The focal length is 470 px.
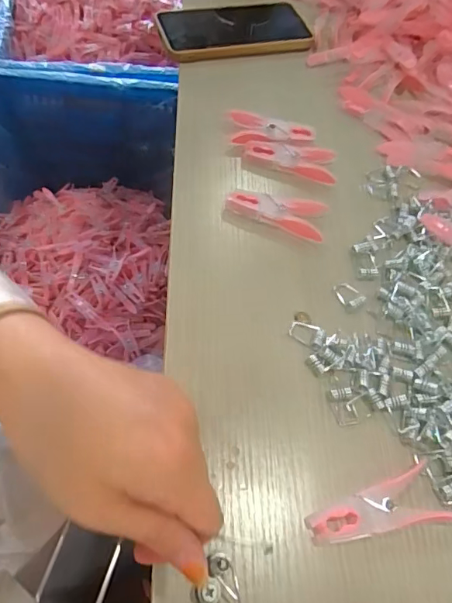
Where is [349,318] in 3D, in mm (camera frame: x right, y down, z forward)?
(84, 11, 342)

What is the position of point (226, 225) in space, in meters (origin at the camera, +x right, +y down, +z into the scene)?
(-0.002, -0.060, 0.365)

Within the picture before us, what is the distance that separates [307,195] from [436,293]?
12.1 cm

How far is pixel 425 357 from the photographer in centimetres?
33.3

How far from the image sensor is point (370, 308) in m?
0.348

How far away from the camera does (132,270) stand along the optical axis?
87.4cm

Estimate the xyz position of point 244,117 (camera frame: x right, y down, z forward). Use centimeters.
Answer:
(1.3, -16.1, 40.7)

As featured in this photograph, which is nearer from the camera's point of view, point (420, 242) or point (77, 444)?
point (77, 444)

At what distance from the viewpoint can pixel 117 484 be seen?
0.191m

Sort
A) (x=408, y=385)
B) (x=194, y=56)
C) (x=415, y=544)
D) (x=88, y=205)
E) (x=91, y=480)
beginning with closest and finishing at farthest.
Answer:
1. (x=91, y=480)
2. (x=415, y=544)
3. (x=408, y=385)
4. (x=194, y=56)
5. (x=88, y=205)

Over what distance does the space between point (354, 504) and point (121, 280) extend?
664 mm

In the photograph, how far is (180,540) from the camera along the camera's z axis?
0.204m

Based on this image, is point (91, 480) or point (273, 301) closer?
point (91, 480)

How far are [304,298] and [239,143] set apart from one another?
0.498 ft

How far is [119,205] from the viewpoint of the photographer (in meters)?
0.968

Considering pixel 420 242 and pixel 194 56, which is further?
pixel 194 56

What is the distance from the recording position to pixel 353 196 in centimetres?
40.1

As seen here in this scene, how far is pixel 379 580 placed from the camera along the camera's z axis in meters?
0.268

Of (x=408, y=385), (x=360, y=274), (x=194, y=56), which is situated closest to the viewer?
(x=408, y=385)

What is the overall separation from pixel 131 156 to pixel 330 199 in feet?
2.461

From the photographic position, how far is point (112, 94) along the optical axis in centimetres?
94.0

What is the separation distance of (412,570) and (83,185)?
1.028 m

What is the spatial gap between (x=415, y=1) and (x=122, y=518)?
533mm
